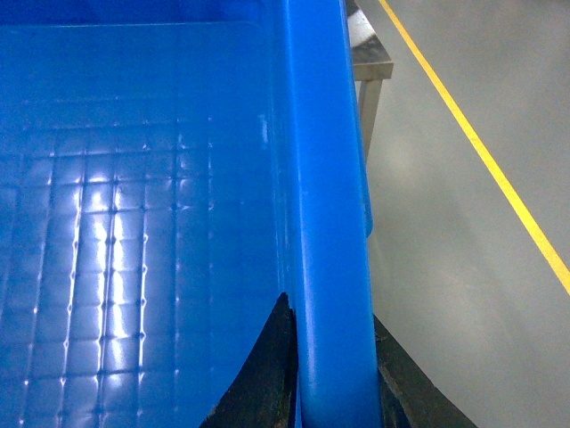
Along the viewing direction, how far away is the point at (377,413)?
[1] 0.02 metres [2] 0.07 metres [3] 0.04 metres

[2]

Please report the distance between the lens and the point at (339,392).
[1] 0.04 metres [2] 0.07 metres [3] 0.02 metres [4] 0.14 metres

[2]

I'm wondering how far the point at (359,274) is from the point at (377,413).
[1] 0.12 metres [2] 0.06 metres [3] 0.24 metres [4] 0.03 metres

[4]

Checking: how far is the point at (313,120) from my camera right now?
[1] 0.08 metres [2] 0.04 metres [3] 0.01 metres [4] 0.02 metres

[1]

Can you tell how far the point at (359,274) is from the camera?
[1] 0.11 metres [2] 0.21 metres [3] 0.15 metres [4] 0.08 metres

[4]

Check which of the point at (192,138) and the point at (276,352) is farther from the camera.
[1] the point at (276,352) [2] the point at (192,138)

[2]

